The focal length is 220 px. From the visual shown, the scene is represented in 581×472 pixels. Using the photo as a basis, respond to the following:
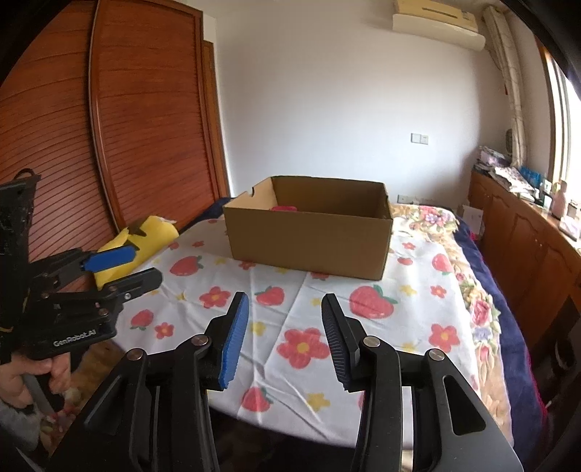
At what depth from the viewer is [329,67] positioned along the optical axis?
1.520 metres

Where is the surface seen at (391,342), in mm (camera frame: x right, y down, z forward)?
(148, 141, 261)

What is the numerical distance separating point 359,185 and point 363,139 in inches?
61.39

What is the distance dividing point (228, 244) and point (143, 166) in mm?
637

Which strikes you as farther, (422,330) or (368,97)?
(368,97)

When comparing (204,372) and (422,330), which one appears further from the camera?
(422,330)

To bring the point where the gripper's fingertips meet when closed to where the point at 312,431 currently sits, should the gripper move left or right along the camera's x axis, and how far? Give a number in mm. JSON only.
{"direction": "right", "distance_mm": 28}

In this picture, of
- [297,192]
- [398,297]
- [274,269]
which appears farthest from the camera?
[297,192]

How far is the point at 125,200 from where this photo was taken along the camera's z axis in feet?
2.412

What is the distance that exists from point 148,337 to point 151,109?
96.2 centimetres

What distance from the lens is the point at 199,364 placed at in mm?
65

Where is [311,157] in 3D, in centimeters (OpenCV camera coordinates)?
(25.7, -79.2, 203.0)

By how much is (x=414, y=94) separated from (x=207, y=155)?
1771mm

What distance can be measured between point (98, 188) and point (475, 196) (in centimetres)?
259.5

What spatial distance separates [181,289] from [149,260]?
0.161 meters

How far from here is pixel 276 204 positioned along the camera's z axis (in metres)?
0.624

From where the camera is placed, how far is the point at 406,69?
1.289 meters

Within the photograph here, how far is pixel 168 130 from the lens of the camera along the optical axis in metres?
0.885

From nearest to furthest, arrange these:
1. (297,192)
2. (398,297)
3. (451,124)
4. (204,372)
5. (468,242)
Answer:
(204,372)
(398,297)
(297,192)
(468,242)
(451,124)

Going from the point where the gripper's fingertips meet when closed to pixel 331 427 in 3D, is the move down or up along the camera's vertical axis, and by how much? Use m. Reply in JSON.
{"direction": "down", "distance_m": 0.162}

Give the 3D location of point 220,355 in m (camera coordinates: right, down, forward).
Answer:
(-0.022, 0.040, 0.069)

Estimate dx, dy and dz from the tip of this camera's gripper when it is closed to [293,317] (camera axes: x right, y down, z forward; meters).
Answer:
(0.011, 0.080, 0.195)

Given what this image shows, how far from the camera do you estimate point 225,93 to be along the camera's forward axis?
6.297ft

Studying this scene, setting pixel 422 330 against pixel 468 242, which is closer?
pixel 422 330

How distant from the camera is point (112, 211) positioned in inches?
26.73

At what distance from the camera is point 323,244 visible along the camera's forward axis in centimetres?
37.7

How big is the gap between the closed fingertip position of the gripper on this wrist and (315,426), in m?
0.170
